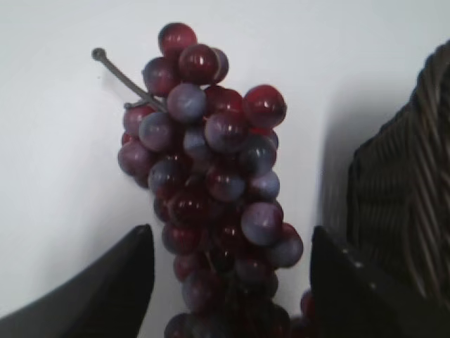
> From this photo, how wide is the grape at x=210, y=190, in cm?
Close to 1.7 centimeters.
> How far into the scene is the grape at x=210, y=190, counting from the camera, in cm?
I'd estimate 15.2 centimeters.
